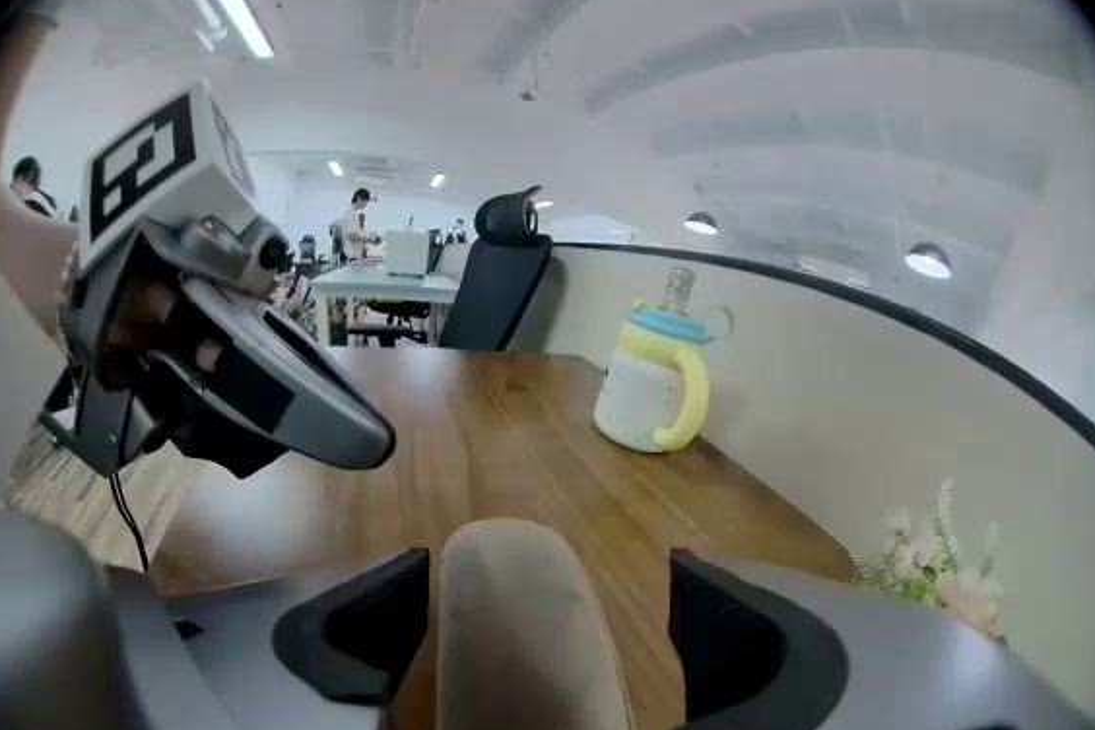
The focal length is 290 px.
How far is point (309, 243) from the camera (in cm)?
376.5
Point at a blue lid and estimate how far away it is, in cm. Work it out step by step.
Location: (666, 323)
Edges: (633, 311), (711, 337)
Apparent size = √((711 - 633)² + (337 - 311)²) = 82 px
True size ≈ 9.1 cm
Distance from the camera = focal length × true size / apparent size = 290 × 9.1 / 82 = 32.2 cm
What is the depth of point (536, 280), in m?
0.707
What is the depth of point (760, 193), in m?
3.313
